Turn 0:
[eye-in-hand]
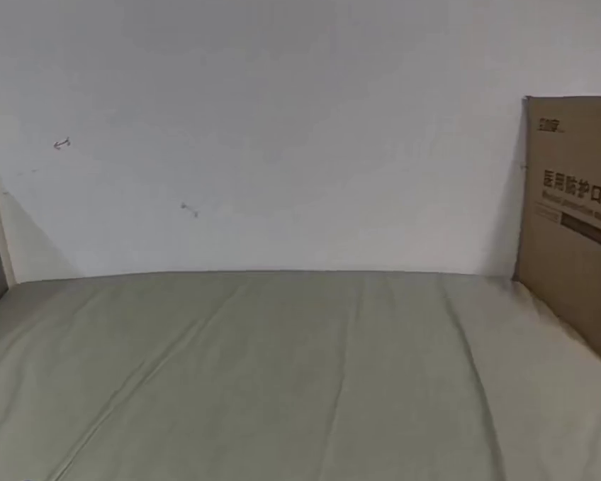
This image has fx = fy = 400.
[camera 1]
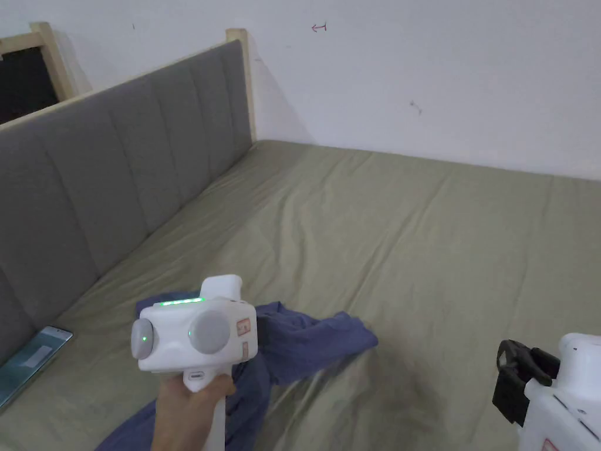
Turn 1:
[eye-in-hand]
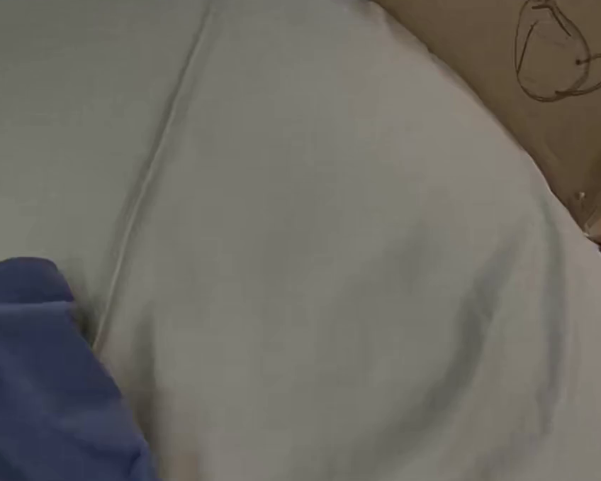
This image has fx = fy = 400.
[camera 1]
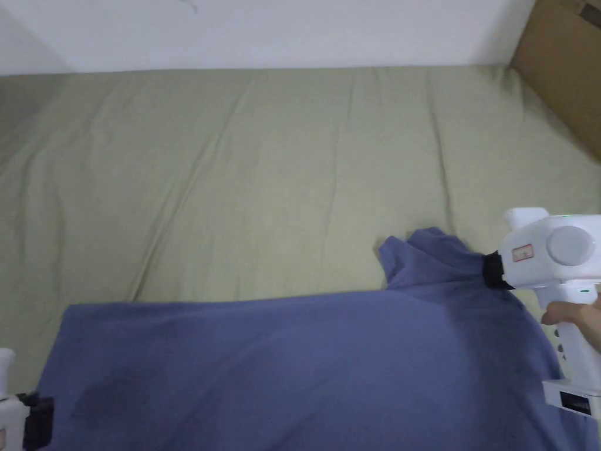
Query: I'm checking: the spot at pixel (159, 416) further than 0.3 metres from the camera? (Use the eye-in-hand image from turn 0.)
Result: yes
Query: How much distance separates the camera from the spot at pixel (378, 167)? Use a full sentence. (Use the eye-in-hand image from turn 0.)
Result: The spot at pixel (378, 167) lies at roughly 1.017 metres from the camera.
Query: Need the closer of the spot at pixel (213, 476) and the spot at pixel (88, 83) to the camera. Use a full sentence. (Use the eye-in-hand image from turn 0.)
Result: Between the spot at pixel (213, 476) and the spot at pixel (88, 83), the one that comes first in depth is the spot at pixel (213, 476).
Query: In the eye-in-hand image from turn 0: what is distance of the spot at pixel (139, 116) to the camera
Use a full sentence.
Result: In camera coordinates, the spot at pixel (139, 116) has a depth of 0.941 metres.
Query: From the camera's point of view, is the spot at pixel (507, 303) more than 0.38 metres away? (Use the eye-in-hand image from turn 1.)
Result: no
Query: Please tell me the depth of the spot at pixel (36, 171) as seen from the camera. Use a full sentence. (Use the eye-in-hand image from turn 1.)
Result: The spot at pixel (36, 171) has a depth from the camera of 0.176 metres.
